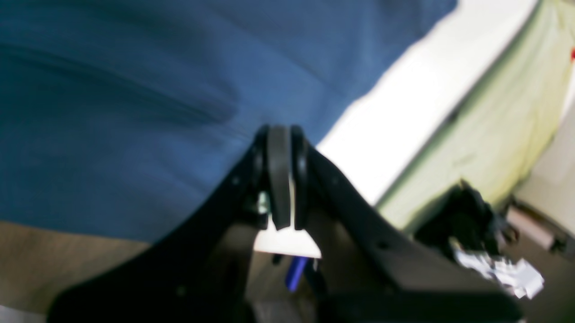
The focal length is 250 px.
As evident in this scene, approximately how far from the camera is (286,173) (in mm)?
81

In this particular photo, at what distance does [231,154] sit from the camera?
15.4 cm

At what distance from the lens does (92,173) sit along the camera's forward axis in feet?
0.39

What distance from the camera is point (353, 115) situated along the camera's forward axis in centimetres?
19.5

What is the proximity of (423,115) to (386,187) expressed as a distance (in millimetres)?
95

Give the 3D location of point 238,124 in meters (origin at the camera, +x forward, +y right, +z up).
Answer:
(0.146, -0.029, 0.022)

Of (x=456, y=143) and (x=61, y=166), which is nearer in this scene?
(x=61, y=166)

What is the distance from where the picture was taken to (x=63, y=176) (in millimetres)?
113

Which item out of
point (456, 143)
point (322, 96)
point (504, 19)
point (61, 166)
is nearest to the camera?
point (61, 166)

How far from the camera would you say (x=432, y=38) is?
198 mm

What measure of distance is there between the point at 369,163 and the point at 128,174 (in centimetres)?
20.5

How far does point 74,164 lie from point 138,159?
0.084 feet

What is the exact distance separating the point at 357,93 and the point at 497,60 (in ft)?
0.74

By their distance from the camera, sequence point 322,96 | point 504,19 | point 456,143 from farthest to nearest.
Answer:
point 456,143 → point 504,19 → point 322,96

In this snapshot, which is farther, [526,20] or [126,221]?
[526,20]

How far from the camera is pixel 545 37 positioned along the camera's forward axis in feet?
1.10

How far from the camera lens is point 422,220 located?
1.532ft

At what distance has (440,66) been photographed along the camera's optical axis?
0.23 meters

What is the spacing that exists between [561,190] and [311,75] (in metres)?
1.21

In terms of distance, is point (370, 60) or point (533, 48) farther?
point (533, 48)

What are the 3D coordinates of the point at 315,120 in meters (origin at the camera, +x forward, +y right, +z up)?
(0.176, 0.020, 0.030)

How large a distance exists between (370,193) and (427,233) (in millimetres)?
297

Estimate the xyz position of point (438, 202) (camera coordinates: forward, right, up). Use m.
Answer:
(0.465, 0.286, -0.077)
